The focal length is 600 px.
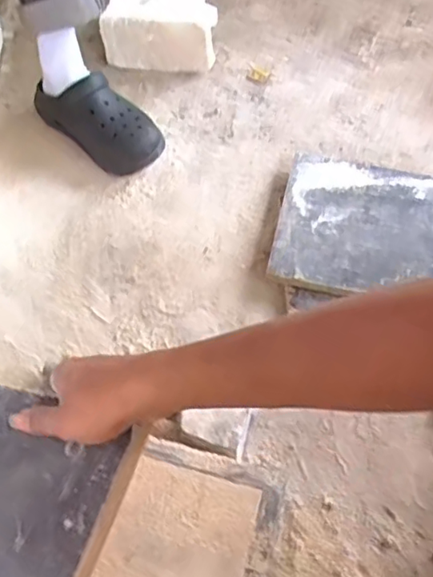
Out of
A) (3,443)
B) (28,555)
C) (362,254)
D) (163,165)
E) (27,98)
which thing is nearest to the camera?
(28,555)

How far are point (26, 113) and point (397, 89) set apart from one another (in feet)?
2.087

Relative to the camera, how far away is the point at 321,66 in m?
1.087

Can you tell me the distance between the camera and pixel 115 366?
1.365 feet

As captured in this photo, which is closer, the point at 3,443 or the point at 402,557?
the point at 3,443

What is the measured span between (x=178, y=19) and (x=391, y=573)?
90.1cm

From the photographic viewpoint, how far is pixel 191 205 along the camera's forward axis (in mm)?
892

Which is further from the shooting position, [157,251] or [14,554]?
[157,251]

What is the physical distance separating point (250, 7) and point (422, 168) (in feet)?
1.623

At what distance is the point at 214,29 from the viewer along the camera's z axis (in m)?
1.103

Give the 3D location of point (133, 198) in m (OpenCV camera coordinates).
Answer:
(-0.125, -0.136, 0.896)

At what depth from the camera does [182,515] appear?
54.8cm

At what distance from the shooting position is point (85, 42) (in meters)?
1.120

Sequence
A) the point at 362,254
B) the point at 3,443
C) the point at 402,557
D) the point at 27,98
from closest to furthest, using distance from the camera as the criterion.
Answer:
the point at 3,443 → the point at 402,557 → the point at 362,254 → the point at 27,98

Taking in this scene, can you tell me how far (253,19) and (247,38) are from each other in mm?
65

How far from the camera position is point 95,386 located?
16.51 inches

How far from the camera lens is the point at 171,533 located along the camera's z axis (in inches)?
21.27

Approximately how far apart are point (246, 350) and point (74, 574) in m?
0.183

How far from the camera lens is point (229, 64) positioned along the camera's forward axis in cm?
107.1

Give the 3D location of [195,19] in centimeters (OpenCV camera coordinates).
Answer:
(-3.7, -47.5, 104.6)

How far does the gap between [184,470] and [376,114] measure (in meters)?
0.718

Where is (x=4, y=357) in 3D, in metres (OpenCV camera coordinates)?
(-0.273, 0.088, 0.773)

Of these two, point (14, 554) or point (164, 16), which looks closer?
point (14, 554)
